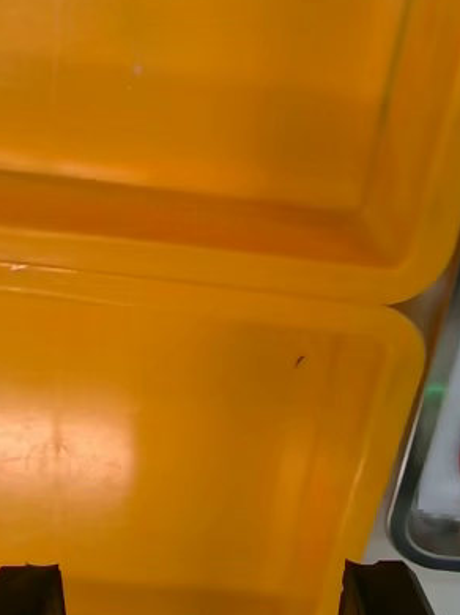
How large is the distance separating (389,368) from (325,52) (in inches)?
5.57

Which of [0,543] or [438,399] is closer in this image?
[438,399]

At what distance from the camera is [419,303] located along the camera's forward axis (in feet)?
1.064

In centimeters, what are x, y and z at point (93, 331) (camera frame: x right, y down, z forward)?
(-7.3, 1.3, 32.8)

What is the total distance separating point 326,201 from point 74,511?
0.240 m

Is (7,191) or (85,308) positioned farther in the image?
(85,308)

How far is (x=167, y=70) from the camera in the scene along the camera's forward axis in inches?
10.84

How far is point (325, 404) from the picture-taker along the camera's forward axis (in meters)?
0.349

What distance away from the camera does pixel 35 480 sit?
0.368 m

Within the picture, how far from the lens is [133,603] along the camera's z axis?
41.1cm

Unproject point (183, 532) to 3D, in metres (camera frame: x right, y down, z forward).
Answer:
(-0.029, 0.139, 0.387)

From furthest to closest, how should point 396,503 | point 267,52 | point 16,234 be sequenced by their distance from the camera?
1. point 396,503
2. point 267,52
3. point 16,234

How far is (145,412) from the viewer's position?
35.0cm

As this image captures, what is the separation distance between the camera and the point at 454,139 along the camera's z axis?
0.743ft

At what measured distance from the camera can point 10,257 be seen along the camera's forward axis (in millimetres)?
242

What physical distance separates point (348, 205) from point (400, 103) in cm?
5.3

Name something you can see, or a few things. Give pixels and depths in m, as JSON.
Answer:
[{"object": "tray", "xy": [451, 338], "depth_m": 0.305}]

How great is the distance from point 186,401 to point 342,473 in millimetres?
93
